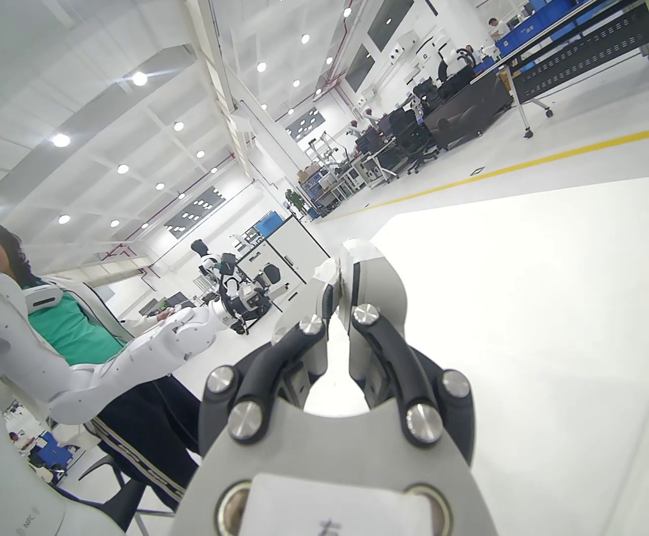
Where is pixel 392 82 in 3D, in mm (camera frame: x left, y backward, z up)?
(-1617, -6063, 4335)

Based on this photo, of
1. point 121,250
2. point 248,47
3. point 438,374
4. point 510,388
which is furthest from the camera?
point 121,250

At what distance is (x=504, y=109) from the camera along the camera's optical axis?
355.1 cm

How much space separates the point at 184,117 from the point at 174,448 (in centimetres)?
614.6

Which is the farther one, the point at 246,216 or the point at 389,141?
the point at 246,216

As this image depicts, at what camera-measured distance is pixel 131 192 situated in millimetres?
5424

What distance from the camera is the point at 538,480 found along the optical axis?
0.500 ft

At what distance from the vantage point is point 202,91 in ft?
15.756

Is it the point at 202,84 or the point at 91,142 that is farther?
the point at 202,84

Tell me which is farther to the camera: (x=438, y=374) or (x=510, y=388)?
(x=510, y=388)

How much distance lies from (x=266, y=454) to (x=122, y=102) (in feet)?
18.634

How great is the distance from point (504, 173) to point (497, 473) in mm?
2651

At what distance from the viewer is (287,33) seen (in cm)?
472.1

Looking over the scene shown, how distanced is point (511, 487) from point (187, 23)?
504.3 cm

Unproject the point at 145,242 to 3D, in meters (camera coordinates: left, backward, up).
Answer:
(5.338, -6.724, 0.295)

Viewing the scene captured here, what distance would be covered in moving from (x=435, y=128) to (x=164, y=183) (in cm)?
630.2

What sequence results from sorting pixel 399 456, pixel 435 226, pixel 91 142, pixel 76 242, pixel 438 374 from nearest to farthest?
1. pixel 399 456
2. pixel 438 374
3. pixel 435 226
4. pixel 91 142
5. pixel 76 242

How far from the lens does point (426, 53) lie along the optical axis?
17.266 ft

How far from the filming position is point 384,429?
0.219 feet

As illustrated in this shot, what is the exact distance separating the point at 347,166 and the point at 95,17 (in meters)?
5.181

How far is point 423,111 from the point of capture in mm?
4225

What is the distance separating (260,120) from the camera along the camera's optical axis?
549.7 centimetres

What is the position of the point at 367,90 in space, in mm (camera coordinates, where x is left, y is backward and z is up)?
(-1056, -6607, 4496)
